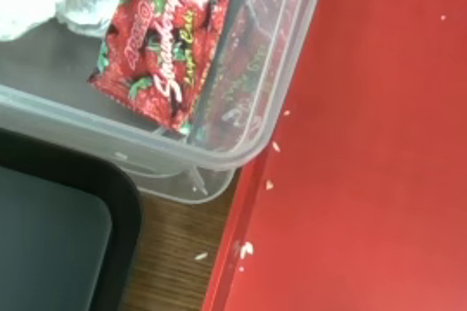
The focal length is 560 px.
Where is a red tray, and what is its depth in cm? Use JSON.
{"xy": [438, 299], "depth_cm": 33.0}
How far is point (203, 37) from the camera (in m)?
0.28
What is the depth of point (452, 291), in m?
0.33
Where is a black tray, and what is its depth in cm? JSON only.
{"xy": [47, 218], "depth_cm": 26.7}
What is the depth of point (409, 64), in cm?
32.9
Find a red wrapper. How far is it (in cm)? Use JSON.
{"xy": [170, 14], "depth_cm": 27.2}
